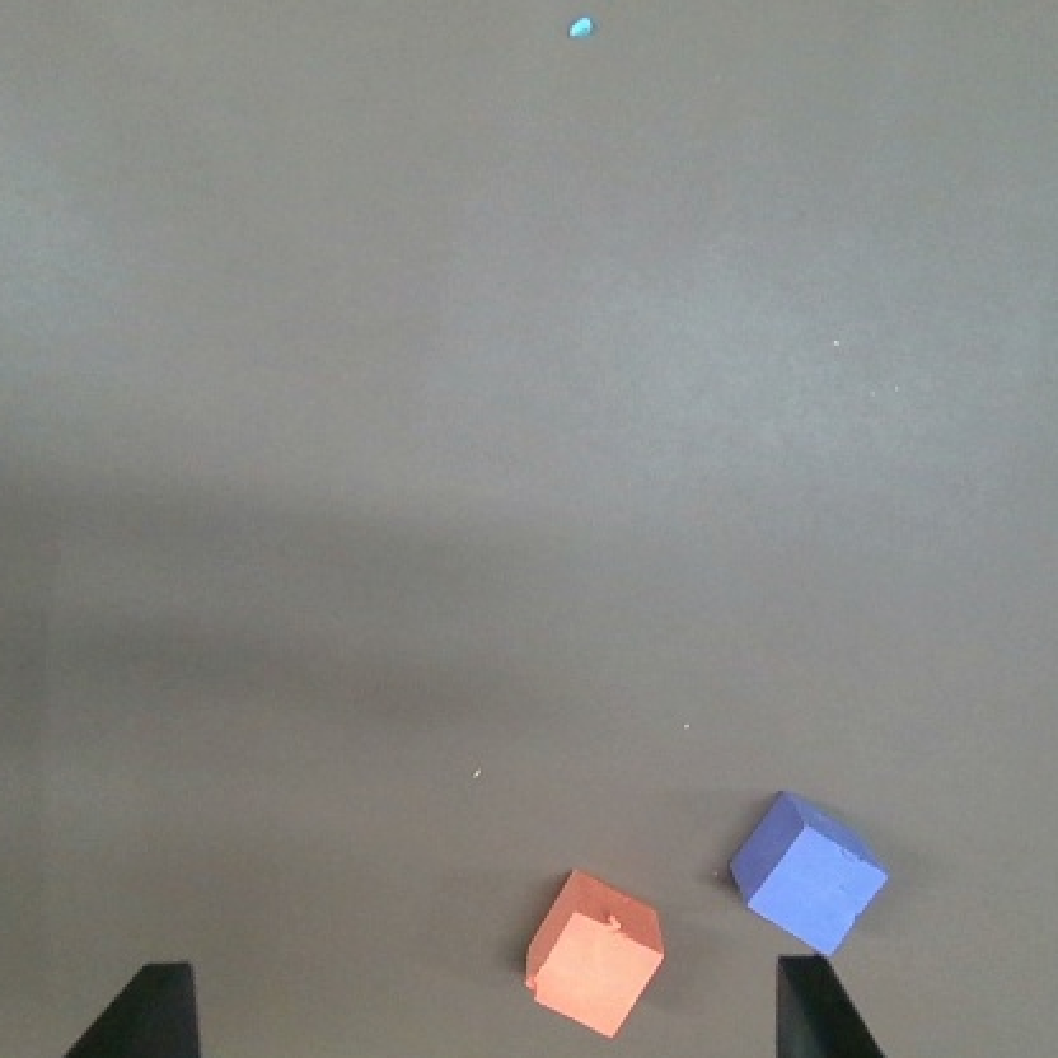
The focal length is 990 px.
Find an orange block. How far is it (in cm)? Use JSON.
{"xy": [596, 944], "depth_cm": 56.2}
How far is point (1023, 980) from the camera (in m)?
0.623
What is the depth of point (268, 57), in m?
0.534
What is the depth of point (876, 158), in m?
0.538
